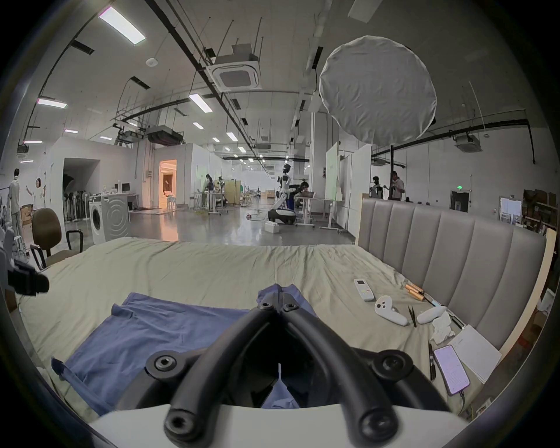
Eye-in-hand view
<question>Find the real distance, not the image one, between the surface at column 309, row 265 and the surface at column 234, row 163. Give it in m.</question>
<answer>I'd say 7.410 metres.</answer>
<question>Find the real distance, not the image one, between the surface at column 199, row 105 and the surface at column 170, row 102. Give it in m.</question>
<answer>I'd say 1.151 metres.</answer>
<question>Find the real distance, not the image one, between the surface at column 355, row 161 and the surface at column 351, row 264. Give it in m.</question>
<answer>I'd say 2.884 metres.</answer>
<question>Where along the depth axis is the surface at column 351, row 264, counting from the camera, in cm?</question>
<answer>Approximately 80.9 centimetres.</answer>
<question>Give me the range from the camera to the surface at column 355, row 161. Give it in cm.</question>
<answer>299.2 centimetres.</answer>
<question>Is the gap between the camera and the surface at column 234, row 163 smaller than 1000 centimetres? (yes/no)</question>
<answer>Yes</answer>
